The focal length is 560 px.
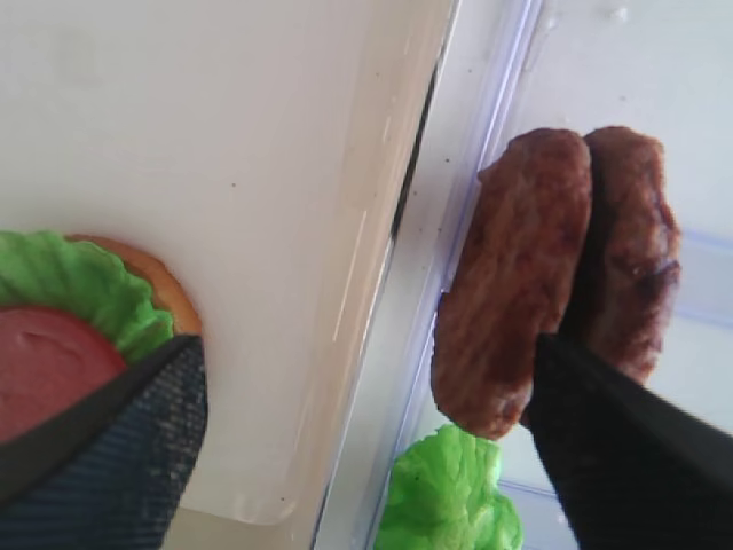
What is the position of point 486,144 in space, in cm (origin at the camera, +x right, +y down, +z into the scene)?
(4.3, -4.1, 20.6)

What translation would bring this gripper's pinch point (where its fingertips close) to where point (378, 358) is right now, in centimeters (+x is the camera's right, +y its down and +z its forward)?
(0.4, 1.7, 11.1)

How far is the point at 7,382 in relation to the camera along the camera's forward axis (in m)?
0.209

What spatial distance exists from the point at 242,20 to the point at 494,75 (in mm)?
90

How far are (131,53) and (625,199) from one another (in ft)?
0.560

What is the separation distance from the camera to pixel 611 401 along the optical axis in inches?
3.50

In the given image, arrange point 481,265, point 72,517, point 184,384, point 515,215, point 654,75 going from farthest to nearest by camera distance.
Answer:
1. point 654,75
2. point 481,265
3. point 515,215
4. point 184,384
5. point 72,517

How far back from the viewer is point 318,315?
22.7cm

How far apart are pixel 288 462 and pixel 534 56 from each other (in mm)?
194

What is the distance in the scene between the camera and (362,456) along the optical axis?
24.9cm

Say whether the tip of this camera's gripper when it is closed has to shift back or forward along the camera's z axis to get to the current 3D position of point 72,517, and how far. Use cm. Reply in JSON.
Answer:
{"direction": "back", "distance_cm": 5.2}

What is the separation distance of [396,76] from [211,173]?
0.255 ft

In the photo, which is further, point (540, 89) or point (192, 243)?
point (192, 243)

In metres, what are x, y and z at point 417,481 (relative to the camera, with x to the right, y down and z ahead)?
(0.020, 0.095, 0.236)

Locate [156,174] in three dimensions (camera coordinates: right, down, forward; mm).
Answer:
(-81, -31, 213)

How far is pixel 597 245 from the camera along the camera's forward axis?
128 mm

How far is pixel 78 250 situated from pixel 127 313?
0.028m

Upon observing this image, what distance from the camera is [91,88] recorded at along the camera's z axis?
205 mm

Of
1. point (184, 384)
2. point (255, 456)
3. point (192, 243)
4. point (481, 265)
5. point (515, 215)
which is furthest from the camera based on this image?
point (255, 456)

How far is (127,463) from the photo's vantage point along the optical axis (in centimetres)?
8.6

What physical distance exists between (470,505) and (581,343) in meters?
0.104

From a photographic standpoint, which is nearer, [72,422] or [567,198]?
[72,422]

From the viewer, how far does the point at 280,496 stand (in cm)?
25.7

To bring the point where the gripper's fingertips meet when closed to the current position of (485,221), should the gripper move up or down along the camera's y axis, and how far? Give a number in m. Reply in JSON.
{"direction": "up", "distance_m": 0.036}

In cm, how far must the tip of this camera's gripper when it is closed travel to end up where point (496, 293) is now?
3.8

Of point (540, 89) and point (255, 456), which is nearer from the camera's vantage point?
point (540, 89)

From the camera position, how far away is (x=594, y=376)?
0.097m
